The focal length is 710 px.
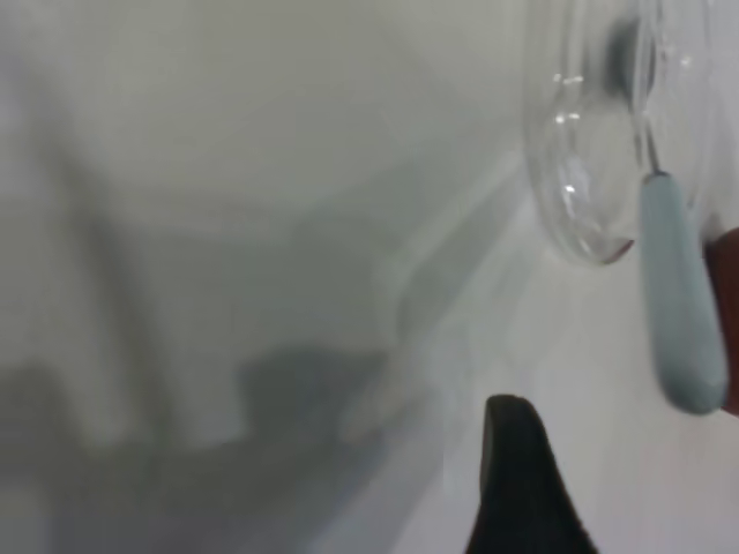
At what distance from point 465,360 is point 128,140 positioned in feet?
0.320

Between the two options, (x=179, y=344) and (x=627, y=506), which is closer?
(x=179, y=344)

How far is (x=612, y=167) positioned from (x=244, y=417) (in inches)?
6.47

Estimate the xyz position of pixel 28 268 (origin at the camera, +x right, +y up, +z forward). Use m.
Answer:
(-0.038, 0.002, 0.078)

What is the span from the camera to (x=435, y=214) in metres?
0.144

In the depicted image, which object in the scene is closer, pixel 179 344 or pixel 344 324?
pixel 179 344

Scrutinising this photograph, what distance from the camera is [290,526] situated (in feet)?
0.387

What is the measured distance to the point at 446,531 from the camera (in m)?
0.163

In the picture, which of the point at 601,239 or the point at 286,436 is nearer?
the point at 286,436

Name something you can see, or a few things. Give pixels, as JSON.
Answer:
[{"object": "handle", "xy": [681, 307]}]

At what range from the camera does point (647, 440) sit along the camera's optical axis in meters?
0.302

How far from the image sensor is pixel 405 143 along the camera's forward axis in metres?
0.133

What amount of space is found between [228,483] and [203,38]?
63 mm

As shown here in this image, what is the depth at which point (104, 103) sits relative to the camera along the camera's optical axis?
0.083m

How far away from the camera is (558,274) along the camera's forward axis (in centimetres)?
20.1

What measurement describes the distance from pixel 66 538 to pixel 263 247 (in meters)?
0.046

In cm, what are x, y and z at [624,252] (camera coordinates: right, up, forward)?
(8.6, 1.2, 24.8)

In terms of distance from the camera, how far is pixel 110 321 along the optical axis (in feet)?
0.285
